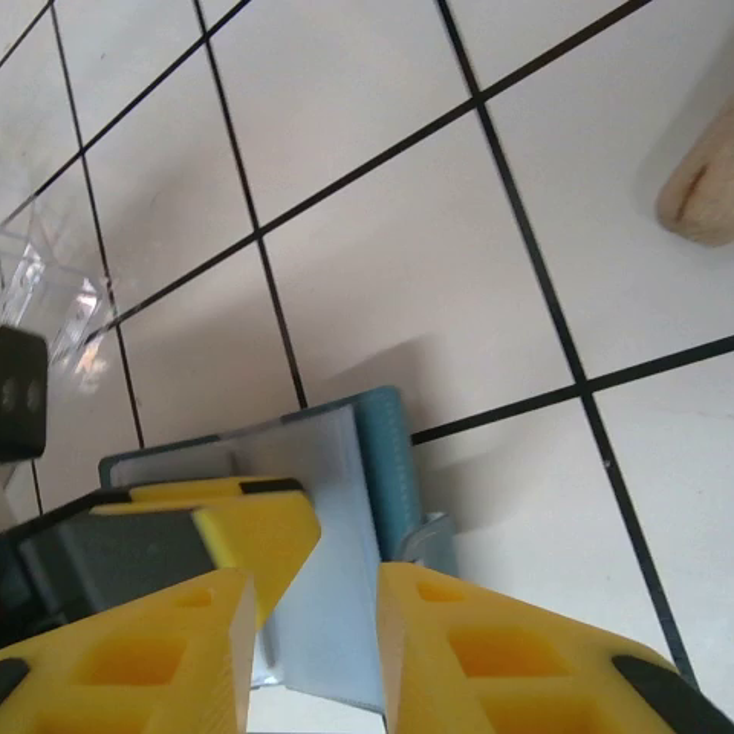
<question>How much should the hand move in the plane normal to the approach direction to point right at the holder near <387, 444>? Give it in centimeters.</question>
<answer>Right: 2.4 cm, down: 3.1 cm</answer>
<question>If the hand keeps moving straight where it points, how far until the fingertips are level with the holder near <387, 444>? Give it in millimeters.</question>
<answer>About 90 mm</answer>
